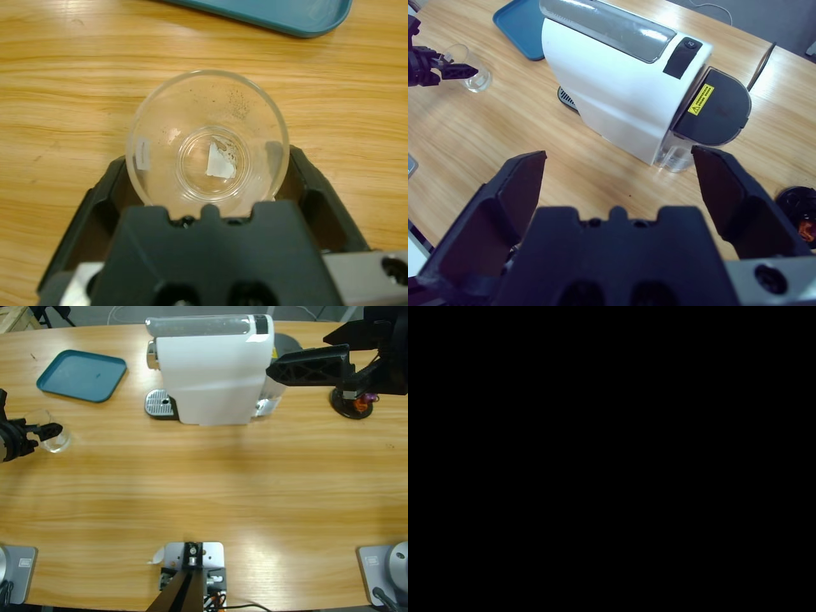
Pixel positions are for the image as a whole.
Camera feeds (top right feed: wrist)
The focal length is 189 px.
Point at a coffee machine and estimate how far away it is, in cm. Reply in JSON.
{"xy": [612, 82], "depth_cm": 22.1}
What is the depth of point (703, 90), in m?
0.235
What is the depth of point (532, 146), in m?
0.415
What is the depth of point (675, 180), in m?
0.374
